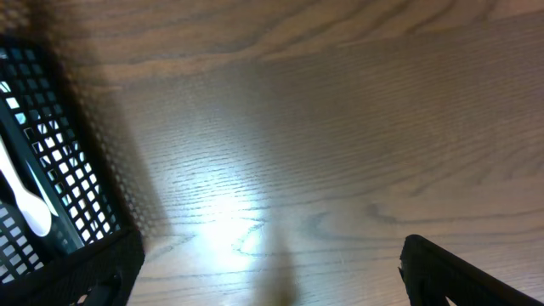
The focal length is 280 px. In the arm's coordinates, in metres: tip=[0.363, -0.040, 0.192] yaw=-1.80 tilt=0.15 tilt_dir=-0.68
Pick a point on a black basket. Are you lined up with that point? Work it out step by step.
Black basket: pixel (53, 151)
Spot straight below the gripper: (257, 129)
Offset right in the image ≈ -0.174 m
Offset up in the image ≈ -0.006 m
Image right, in the arm's axes = (cos(yaw), sin(yaw)) = (cos(-1.80), sin(-1.80)) = (-0.227, -0.974)
Image up, in the arm's axes = (-sin(yaw), cos(yaw)) = (0.974, -0.227)
Move = offset right · image right + offset up · image up = -0.174 · (-0.227, -0.974) + (-0.006) · (0.974, -0.227) = (0.034, 0.171) m
Goal = tip + move = (0.363, -0.040) + (0.034, 0.171) = (0.397, 0.131) m
Distance to move = √(0.034² + 0.171²) = 0.174 m
Lined up (within 0.02 m)? 0.174 ≥ 0.02, so no
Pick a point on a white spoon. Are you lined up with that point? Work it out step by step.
White spoon: pixel (31, 204)
Spot straight below the gripper: (257, 129)
Offset right in the image ≈ -0.246 m
Offset up in the image ≈ -0.078 m
Image right, in the arm's axes = (cos(yaw), sin(yaw)) = (cos(-1.80), sin(-1.80)) = (-0.227, -0.974)
Image up, in the arm's axes = (-sin(yaw), cos(yaw)) = (0.974, -0.227)
Move = offset right · image right + offset up · image up = -0.246 · (-0.227, -0.974) + (-0.078) · (0.974, -0.227) = (-0.020, 0.257) m
Goal = tip + move = (0.363, -0.040) + (-0.020, 0.257) = (0.343, 0.217) m
Distance to move = √((-0.020)² + 0.257²) = 0.258 m
Lined up (within 0.02 m)? 0.258 ≥ 0.02, so no
